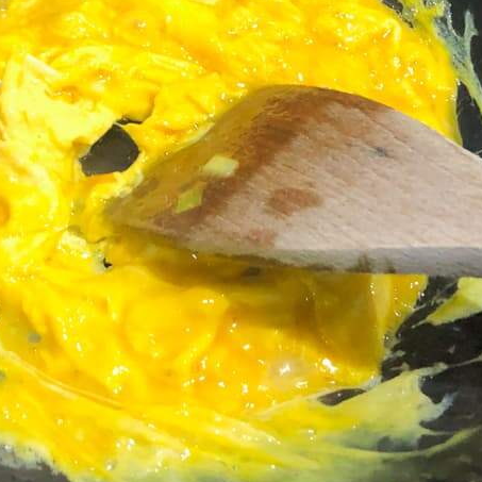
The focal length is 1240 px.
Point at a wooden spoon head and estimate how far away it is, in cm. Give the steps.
Position in the image: (284, 178)
Edge pixels: (112, 216), (453, 144)
Apparent span = √((453 - 112)² + (216 - 144)²) = 349 px
True span ≈ 7.9 cm
Depth = focal length × true span / apparent span = 1240 × 7.9 / 349 = 28.1 cm
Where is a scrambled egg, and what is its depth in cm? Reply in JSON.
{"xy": [126, 303], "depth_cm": 29.7}
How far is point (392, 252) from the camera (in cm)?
25.4
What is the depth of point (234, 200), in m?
0.28
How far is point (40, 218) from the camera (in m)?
0.31
